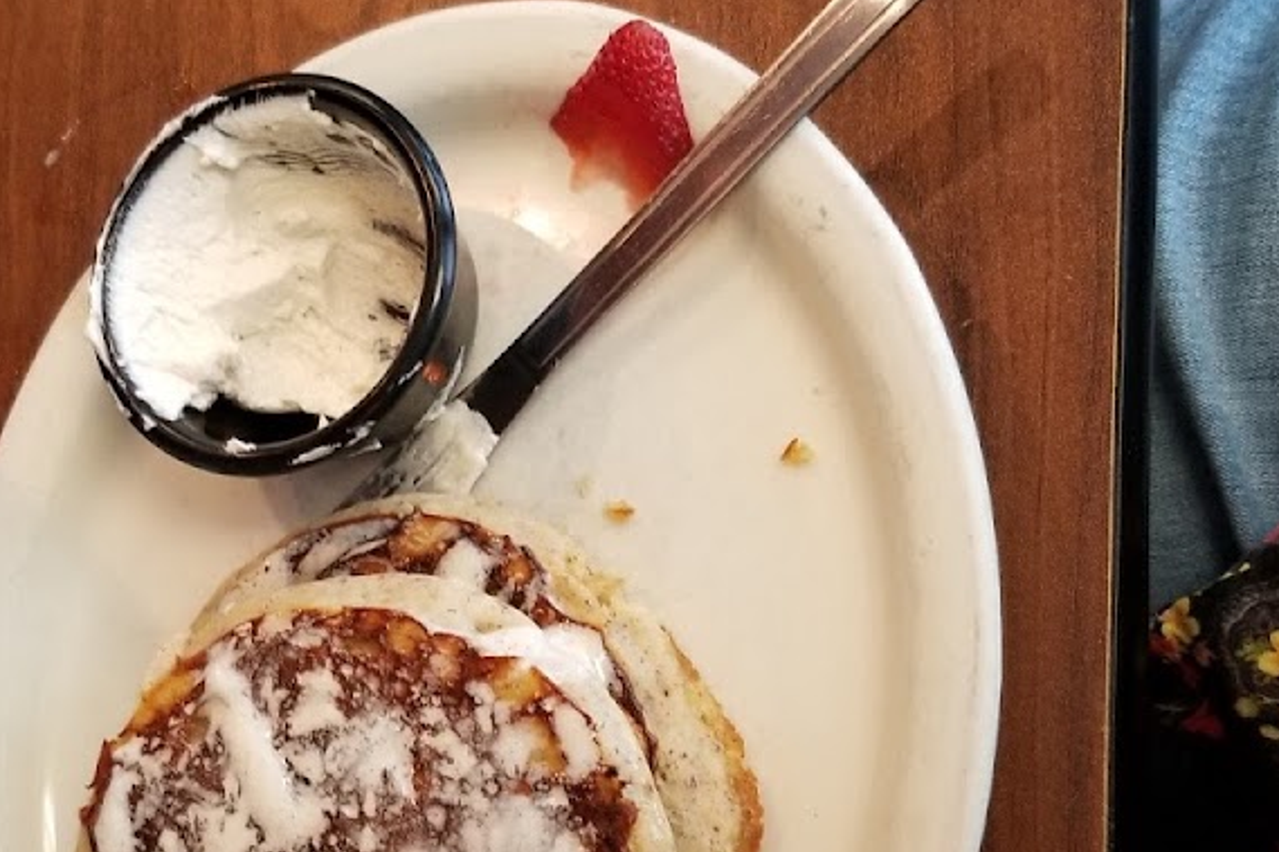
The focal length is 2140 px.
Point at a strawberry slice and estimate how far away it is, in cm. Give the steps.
Position in the image: (628, 113)
Edges: (632, 205), (635, 19)
Span in the image = √((635 − 632)² + (205 − 19)²) = 186 px
Physical span ≈ 3.9 cm
Distance from the camera = focal length × physical span ÷ span in the image = 2140 × 3.9 ÷ 186 = 44.9 cm
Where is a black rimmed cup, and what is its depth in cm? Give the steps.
Position in the image: (414, 354)
Edges: (241, 473), (387, 104)
Span in the image = √((387 − 241)² + (473 − 104)²) = 397 px
Physical span ≈ 7.9 cm
Distance from the camera = focal length × physical span ÷ span in the image = 2140 × 7.9 ÷ 397 = 42.6 cm
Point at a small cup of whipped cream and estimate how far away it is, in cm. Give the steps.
Position in the image: (282, 279)
Edges: (189, 464), (372, 93)
Span in the image = √((372 − 189)² + (464 − 93)²) = 414 px
Physical span ≈ 8.5 cm
Distance from the camera = focal length × physical span ÷ span in the image = 2140 × 8.5 ÷ 414 = 43.9 cm
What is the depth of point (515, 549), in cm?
43.7
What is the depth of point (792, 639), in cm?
43.3
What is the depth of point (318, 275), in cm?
44.4
